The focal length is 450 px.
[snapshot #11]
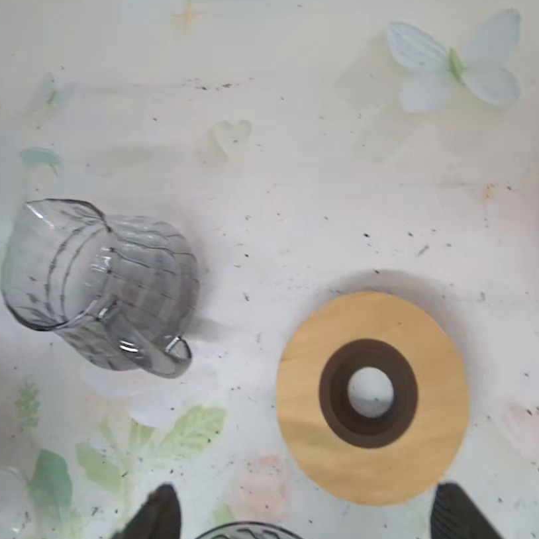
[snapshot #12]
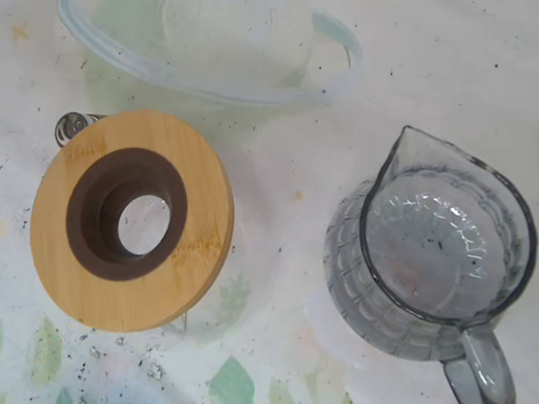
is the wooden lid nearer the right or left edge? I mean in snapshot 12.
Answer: Left
